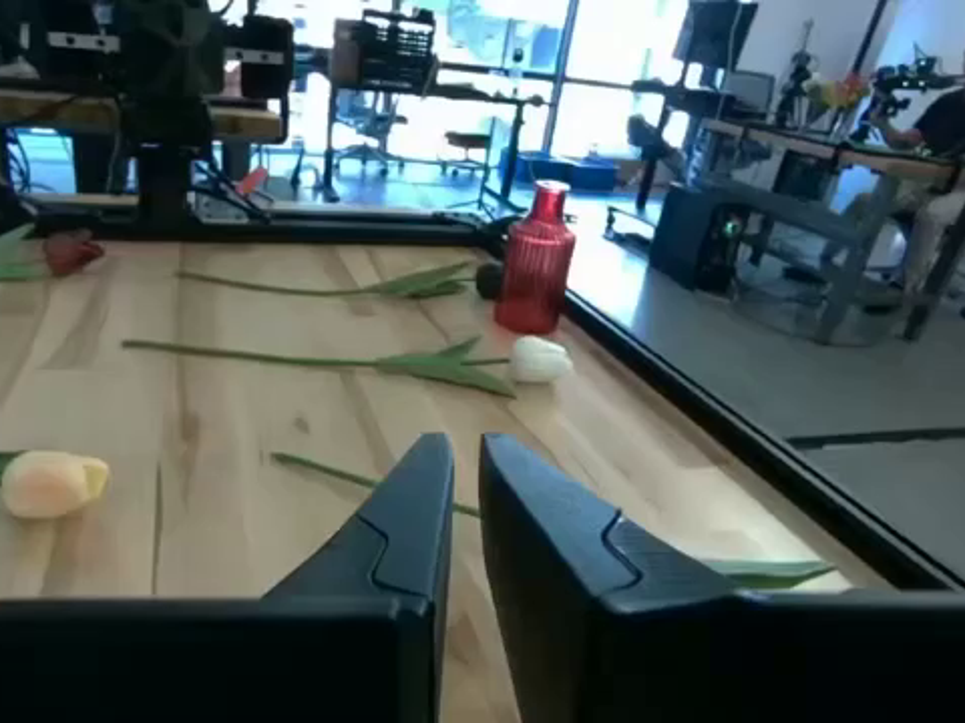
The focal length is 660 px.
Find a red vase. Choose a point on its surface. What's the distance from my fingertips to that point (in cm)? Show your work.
Where the fingertips would meet: pixel (480, 466), depth ≈ 10.9 cm
Red vase: pixel (543, 242), depth ≈ 54.3 cm
Forward = object depth - fingertip depth = 54.3 - 10.9 = 43.4 cm
Right of the fingertips ≈ 9.5 cm
Down from the fingertips ≈ -11.2 cm
Total distance = √(forward² + right² + down²) = √(43.4² + 9.5² + (-11.2)²) = 45.8 cm
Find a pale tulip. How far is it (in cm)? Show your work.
Pixel: (55, 480)
Edge pixels: (3, 486), (103, 486)
Size in pixels = 103 - 3 = 100 px
True size ≈ 4.3 cm
Distance from the camera = focal length × true size / size in pixels = 660 × 4.3 / 100 = 28.4 cm
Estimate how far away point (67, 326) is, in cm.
48.9
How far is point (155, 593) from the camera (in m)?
0.279
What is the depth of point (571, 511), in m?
0.076
